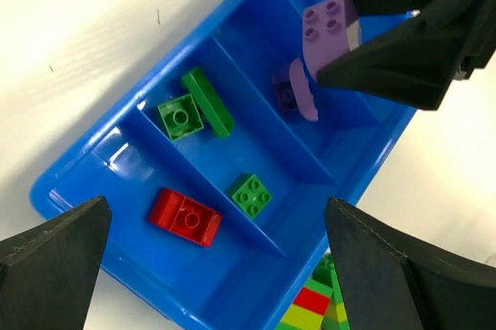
Would an arrow drawn from the gripper pointing away from the purple brick at pixel (x=330, y=24) aim to the right or left?
a. left
b. right
Answer: a
In pixel coordinates with the origin at the top-left and y increasing downward, which has the smaller y value: the purple brick at pixel (x=330, y=24) or the green brick at pixel (x=181, y=116)?
a. the green brick
b. the purple brick
Answer: b
If you reflected this image in a mirror held along its bottom edge, would the reflection show the green brick at pixel (x=181, y=116) to the right or left of the purple brick at pixel (x=330, y=24)?
a. left
b. right
Answer: a
